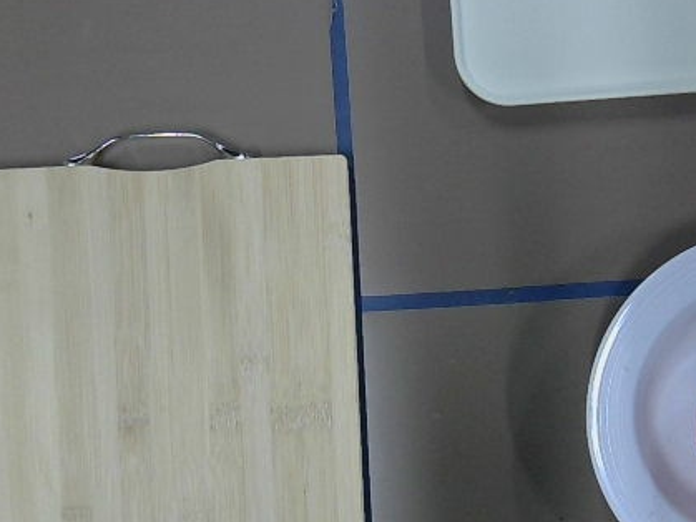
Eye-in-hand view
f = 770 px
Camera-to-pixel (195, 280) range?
48.6cm
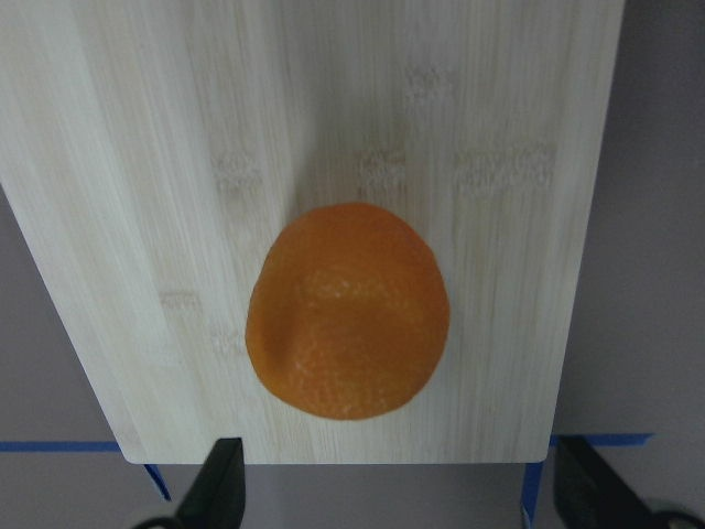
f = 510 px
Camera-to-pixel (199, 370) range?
25.6cm
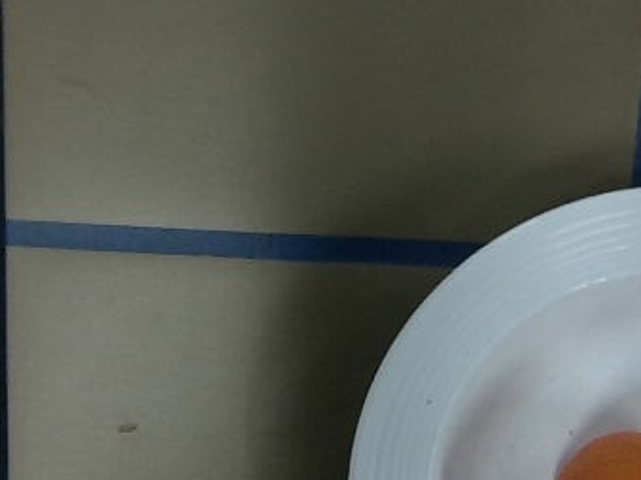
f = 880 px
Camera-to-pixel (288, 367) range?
33.6cm
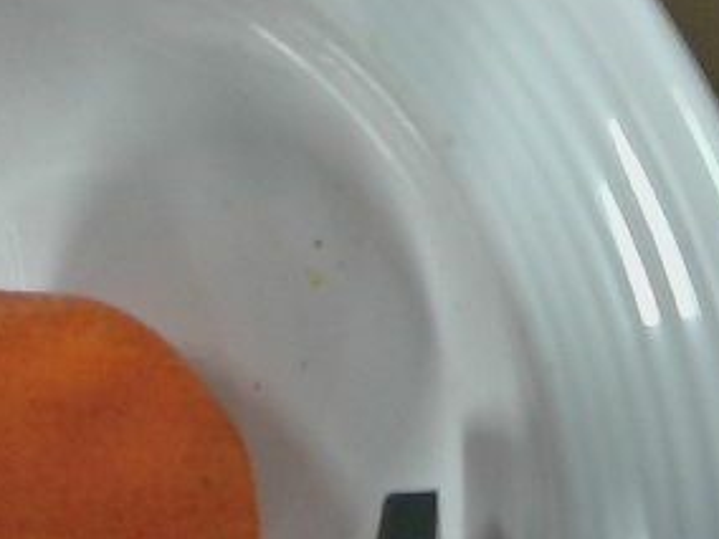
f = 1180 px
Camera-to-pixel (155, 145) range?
17.1cm
